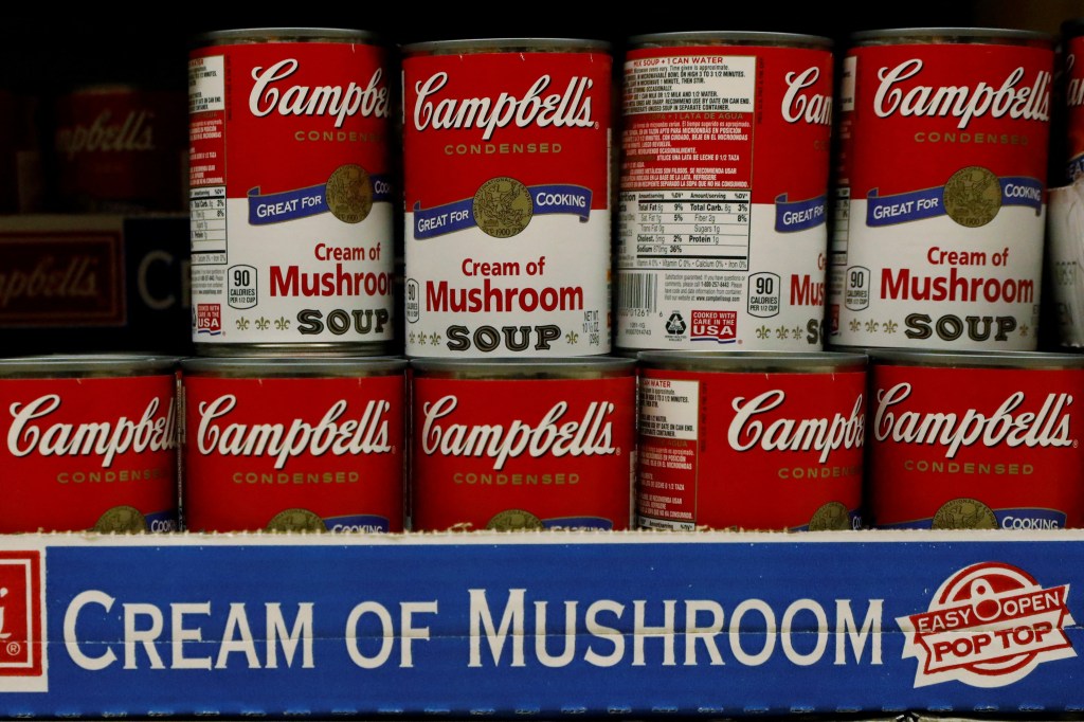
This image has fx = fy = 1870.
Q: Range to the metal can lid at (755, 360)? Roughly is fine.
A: Estimated at 55 cm.
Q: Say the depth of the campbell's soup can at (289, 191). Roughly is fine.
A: It's about 59 cm away.
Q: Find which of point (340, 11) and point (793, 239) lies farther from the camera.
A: Point (340, 11), it's more distant.
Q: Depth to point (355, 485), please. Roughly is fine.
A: The depth is 55 cm.
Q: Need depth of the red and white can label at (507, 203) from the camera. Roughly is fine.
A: Approximately 58 cm.
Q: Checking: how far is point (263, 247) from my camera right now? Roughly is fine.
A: I'd say 59 cm.
